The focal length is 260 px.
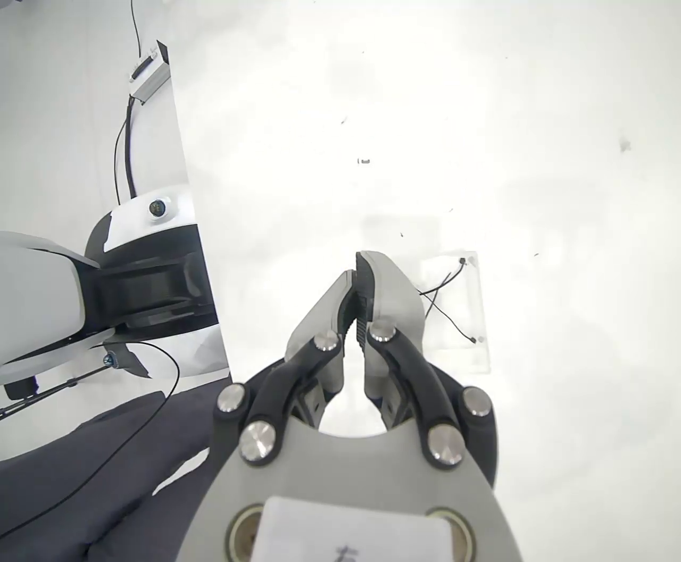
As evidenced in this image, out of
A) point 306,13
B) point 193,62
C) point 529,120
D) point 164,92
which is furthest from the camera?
point 164,92

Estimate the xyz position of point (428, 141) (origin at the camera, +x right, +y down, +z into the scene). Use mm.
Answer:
(73, -109, 220)

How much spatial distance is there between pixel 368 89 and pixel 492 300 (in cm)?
22.1

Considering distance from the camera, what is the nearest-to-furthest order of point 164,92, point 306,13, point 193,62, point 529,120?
point 529,120 < point 306,13 < point 193,62 < point 164,92

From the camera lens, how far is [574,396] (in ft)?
0.66

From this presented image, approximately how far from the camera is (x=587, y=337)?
0.641 feet

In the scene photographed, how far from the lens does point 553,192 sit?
0.20 metres

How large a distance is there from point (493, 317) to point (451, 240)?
76mm

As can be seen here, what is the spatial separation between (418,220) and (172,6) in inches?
15.97

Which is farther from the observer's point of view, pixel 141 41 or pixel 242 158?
pixel 141 41

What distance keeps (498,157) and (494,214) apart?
0.154ft

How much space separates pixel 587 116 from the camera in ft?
0.60

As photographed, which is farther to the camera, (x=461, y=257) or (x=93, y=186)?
(x=93, y=186)

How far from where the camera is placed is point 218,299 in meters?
0.29

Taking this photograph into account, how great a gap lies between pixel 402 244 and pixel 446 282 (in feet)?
0.17

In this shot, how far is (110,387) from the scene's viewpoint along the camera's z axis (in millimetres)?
1490

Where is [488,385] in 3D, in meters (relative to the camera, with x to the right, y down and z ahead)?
(0.127, 0.106, 0.220)

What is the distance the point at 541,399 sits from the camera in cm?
20.8

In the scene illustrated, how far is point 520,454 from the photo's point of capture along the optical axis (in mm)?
215

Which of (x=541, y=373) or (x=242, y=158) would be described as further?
(x=242, y=158)

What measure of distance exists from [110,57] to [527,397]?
2430 millimetres

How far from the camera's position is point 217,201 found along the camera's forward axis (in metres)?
0.28

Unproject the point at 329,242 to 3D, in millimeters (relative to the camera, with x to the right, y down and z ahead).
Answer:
(-15, -23, 251)
